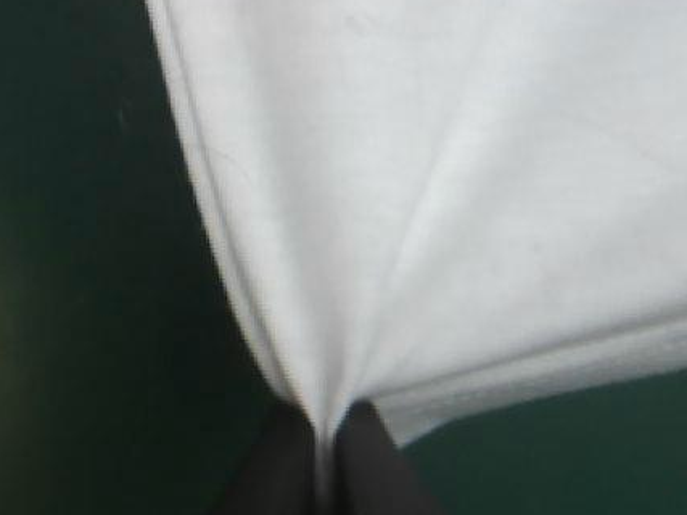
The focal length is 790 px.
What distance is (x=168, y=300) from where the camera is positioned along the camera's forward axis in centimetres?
17.8

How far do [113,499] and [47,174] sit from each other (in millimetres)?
75

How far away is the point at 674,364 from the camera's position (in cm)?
19.7

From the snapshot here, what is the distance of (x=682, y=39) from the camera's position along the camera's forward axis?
19.0 centimetres

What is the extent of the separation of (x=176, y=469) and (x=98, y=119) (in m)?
0.081

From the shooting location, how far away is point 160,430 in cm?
18.2

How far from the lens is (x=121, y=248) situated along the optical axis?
17.6cm

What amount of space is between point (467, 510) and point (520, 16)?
11.7 centimetres

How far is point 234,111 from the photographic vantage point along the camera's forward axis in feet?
0.549

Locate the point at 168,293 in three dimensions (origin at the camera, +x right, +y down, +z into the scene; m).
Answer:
(-0.039, 0.008, 0.178)

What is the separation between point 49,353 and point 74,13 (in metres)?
0.075

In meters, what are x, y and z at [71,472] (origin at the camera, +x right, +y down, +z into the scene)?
(-0.061, 0.049, 0.180)

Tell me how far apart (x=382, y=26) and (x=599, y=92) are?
0.054 metres

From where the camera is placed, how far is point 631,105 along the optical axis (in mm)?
190

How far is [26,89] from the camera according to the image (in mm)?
170

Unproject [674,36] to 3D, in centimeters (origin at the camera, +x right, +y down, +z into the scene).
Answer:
(7.8, -5.2, 19.0)

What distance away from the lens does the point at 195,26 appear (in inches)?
6.59

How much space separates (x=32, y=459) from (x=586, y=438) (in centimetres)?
13.0
